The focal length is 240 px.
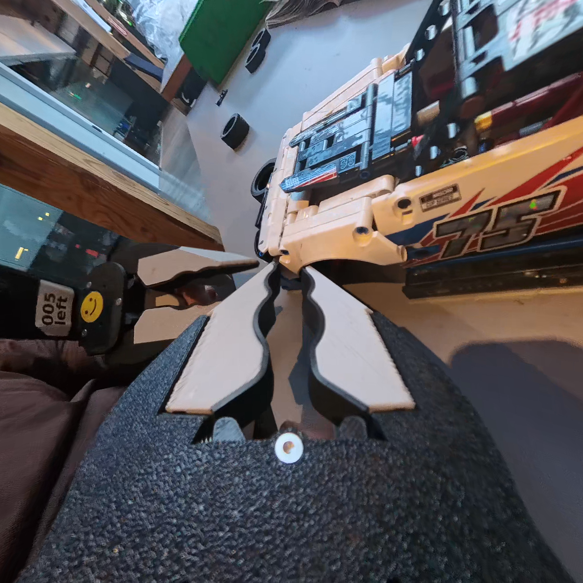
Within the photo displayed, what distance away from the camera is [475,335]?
0.10 m

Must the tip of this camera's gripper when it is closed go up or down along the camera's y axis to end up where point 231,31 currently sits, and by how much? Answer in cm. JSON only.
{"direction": "up", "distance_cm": 56.0}

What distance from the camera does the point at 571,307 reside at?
8.8 cm

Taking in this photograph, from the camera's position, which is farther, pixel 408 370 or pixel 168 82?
pixel 168 82

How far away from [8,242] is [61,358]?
4513 mm

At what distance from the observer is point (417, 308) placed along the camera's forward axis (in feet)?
0.40

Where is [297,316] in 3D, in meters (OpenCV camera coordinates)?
(0.004, 0.018, 0.176)

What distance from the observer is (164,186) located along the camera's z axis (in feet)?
13.78

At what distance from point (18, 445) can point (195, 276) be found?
200 millimetres

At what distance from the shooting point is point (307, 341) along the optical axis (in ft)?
0.53

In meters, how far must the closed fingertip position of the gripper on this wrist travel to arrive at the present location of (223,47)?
0.69

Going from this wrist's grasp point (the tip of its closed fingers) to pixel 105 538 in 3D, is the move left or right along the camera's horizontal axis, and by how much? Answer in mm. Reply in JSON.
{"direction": "left", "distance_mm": 30}

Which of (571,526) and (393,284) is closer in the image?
(571,526)

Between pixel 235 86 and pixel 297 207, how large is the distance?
0.53 meters

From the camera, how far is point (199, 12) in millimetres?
502

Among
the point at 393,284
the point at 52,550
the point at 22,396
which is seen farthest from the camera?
the point at 22,396

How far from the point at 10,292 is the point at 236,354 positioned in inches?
7.04

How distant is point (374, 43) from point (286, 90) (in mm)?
136

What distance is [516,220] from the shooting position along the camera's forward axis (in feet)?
0.27

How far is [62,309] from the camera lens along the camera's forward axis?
192 millimetres

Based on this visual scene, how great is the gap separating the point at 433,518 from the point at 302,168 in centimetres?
14.8

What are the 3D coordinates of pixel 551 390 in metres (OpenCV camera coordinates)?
(0.090, 0.034, 0.085)

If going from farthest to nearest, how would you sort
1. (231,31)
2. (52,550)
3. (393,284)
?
1. (231,31)
2. (393,284)
3. (52,550)

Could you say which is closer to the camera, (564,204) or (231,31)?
(564,204)

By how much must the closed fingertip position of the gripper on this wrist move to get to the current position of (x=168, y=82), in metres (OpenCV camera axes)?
(-0.359, -0.595, 0.560)

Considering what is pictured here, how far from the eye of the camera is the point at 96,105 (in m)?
4.82

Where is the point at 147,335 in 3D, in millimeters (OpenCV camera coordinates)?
(-106, 32, 180)
